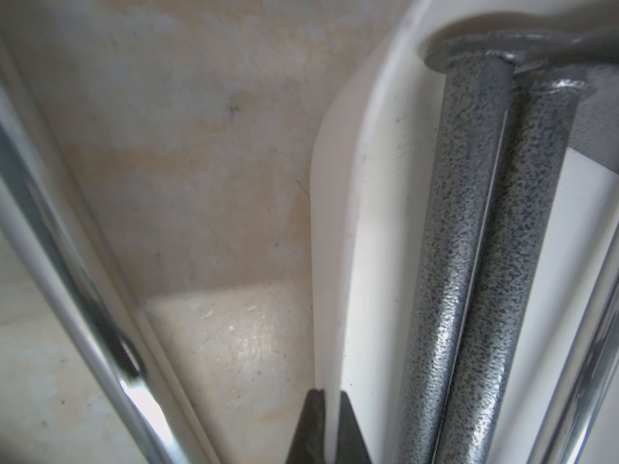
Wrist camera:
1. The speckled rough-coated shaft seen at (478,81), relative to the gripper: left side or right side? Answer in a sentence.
For the speckled rough-coated shaft seen at (478,81), it's right.
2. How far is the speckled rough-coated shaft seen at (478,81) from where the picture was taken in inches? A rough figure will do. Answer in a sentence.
It's 3 inches away.
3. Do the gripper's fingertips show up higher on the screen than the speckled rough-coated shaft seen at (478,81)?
No.
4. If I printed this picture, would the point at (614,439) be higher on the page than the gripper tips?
No.
